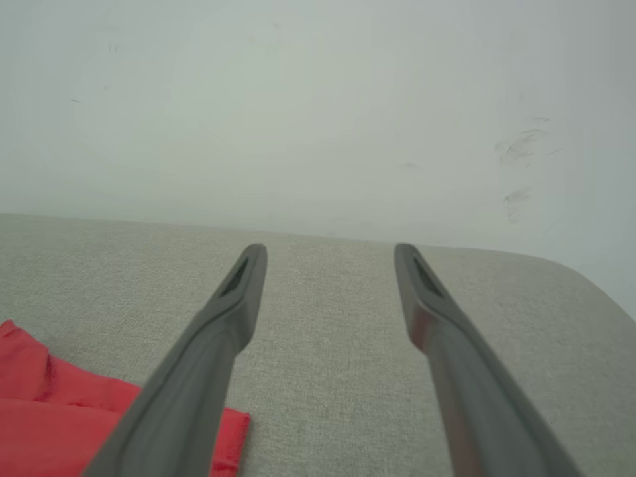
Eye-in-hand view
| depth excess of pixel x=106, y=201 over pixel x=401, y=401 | 472 millimeters |
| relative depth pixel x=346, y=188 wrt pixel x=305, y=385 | 388 millimeters |
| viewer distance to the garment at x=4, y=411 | 201 millimeters |
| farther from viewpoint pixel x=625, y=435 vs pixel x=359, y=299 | Pixel x=359, y=299 |
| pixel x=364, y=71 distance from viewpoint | 535 millimeters |
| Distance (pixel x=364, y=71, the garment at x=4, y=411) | 583 millimeters |
